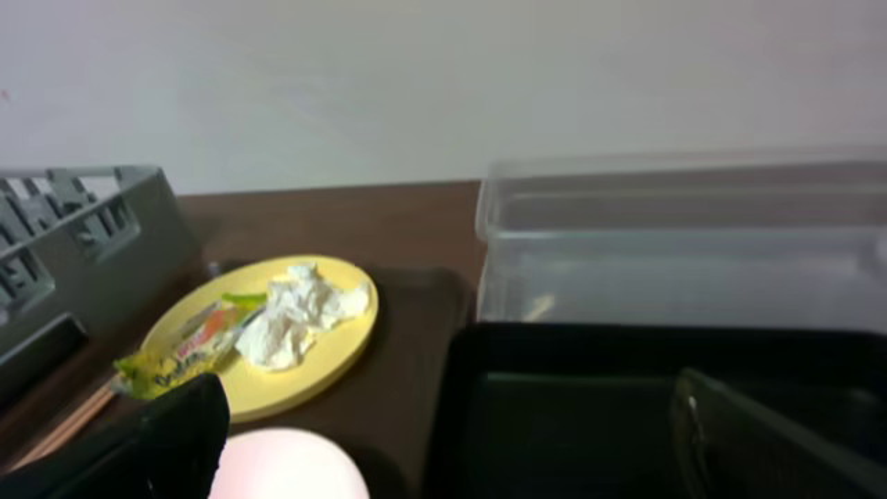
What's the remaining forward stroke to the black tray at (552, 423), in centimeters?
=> about 13.5 cm
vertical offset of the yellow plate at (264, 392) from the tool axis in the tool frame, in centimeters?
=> 15.1 cm down
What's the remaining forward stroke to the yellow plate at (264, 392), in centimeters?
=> about 17.0 cm
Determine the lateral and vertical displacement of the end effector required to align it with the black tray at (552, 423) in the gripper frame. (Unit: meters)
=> 0.069 m right, 0.142 m down
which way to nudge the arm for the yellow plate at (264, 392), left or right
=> left
